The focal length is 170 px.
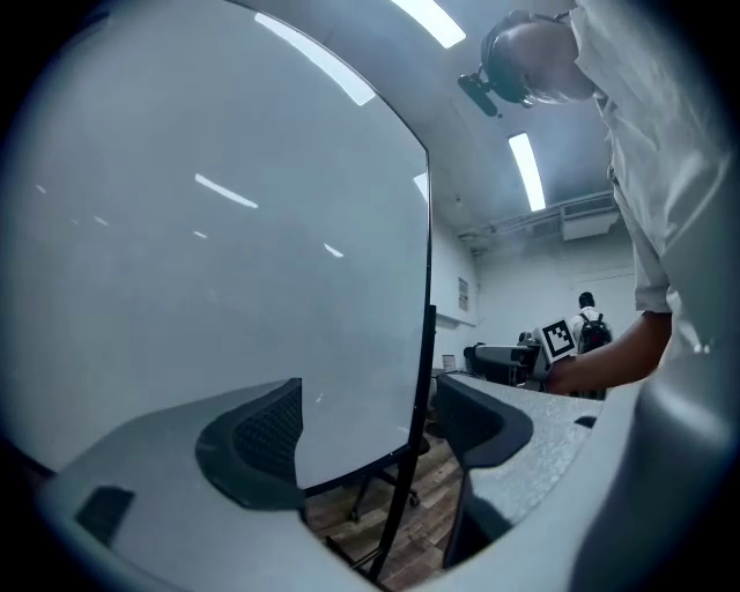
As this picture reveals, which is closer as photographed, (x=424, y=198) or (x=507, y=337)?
(x=424, y=198)

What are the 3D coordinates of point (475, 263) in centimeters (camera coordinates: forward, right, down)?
(378.0, 246.7, -74.5)

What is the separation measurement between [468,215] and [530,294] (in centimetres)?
195.2

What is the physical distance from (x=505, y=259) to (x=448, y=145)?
2687 mm

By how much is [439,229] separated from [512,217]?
131.6cm

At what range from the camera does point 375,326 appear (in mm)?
266

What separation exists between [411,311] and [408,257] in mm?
109

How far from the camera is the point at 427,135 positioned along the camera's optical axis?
1718mm

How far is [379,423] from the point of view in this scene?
25.1 centimetres

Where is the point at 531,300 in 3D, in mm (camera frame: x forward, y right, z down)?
(2689, 3068, 111)

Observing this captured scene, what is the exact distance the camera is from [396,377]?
0.941 feet

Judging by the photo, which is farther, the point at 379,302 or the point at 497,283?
the point at 497,283

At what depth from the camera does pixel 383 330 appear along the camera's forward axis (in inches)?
10.89

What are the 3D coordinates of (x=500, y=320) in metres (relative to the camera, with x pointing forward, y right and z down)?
(3.102, 2.620, 0.546)

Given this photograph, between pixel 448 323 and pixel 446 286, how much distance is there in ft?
2.049

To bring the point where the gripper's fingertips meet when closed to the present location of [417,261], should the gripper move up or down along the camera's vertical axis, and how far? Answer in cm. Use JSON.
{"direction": "up", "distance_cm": 12.4}

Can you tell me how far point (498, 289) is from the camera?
3.262 metres

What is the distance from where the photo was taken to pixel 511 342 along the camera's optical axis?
281.2 cm

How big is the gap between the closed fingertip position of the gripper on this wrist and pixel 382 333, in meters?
0.164

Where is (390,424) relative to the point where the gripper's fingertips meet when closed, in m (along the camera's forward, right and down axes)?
(0.159, 0.024, 0.180)

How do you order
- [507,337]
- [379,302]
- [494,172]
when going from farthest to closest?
[507,337]
[494,172]
[379,302]

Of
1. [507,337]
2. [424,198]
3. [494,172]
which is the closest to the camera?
[424,198]

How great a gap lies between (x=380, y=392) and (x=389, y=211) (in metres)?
0.324

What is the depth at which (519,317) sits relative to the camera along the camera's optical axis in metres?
2.810

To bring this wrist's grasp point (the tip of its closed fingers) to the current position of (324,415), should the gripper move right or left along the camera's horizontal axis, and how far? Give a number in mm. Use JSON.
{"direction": "left", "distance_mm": 68}

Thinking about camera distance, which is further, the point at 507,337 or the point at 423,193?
the point at 507,337

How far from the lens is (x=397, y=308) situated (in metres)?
0.305
